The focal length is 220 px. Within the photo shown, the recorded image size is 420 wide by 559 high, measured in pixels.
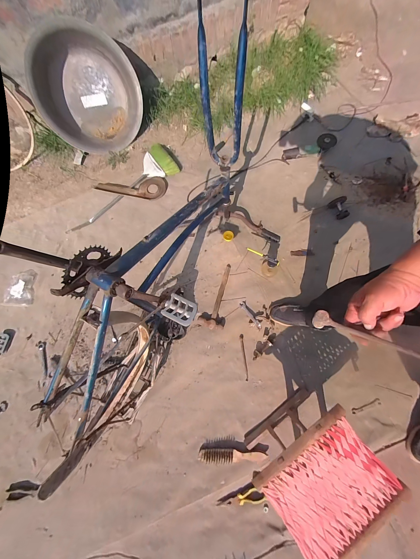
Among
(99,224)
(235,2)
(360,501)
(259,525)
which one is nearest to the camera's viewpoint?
(360,501)

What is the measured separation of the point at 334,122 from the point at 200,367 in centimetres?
156.8

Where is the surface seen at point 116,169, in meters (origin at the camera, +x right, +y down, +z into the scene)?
(-0.595, -0.701, 1.374)

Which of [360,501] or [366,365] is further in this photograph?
[366,365]

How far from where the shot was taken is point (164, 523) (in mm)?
770

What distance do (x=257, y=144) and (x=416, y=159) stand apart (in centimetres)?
84.7

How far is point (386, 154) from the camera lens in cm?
116.0

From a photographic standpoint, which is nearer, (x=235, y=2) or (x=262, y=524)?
(x=262, y=524)

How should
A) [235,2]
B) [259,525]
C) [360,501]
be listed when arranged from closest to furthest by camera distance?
[360,501], [259,525], [235,2]

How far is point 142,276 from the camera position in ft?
3.706

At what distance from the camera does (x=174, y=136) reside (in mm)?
1536

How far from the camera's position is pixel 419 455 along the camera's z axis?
2.498ft

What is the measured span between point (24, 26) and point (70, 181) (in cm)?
71.4

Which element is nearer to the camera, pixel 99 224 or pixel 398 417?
pixel 398 417

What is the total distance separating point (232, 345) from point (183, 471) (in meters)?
0.505

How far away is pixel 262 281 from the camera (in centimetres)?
105.2

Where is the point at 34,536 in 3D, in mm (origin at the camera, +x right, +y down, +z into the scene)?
(-634, 928, 775)

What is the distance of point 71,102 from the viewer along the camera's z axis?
4.481 ft

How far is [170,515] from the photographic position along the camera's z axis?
780 mm

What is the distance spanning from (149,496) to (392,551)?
824 mm

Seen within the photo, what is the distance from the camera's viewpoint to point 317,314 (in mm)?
378

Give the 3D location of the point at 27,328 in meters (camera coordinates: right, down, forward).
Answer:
(-0.892, 0.242, 1.053)

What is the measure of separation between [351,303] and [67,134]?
1.741 metres
